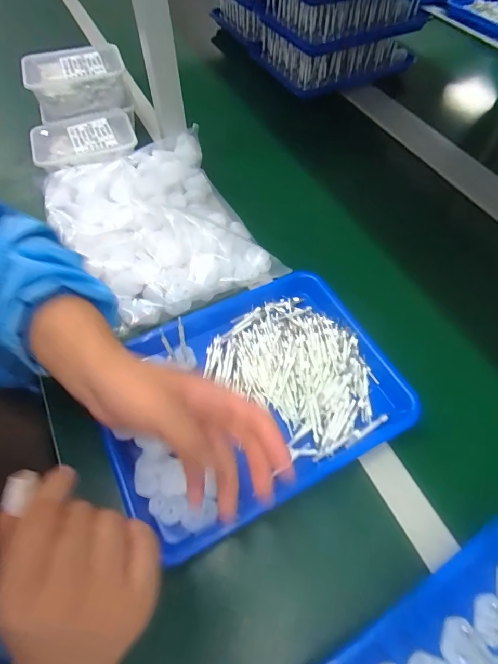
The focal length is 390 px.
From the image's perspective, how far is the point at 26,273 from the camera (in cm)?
32.6

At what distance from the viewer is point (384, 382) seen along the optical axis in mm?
473

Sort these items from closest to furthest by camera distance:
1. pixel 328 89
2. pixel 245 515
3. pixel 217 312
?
pixel 245 515 → pixel 217 312 → pixel 328 89

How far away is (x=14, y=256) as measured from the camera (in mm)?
327

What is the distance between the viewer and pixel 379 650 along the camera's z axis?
33.9 centimetres

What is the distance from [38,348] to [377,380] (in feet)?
1.212

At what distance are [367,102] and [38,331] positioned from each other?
32.22 inches

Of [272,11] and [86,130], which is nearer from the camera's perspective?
[86,130]

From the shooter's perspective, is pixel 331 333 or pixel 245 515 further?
pixel 331 333

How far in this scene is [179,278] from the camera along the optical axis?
535 millimetres

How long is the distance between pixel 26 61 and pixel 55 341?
24.45 inches

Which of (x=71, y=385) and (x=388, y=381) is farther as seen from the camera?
(x=388, y=381)

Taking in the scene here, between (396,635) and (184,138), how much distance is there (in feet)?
2.322

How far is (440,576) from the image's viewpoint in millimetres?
376

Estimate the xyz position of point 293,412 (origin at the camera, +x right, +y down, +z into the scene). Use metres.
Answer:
(0.051, 0.092, 0.447)

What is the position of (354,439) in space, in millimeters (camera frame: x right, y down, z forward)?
(118, 119, 432)

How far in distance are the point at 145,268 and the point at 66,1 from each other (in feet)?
3.657

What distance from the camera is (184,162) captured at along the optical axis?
25.06 inches

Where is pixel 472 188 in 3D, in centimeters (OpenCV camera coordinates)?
(39.7, -25.5, 69.0)

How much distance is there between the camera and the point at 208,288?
536 millimetres

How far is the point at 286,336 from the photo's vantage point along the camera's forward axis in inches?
19.18

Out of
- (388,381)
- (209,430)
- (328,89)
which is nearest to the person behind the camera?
(209,430)

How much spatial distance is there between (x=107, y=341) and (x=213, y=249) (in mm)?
248
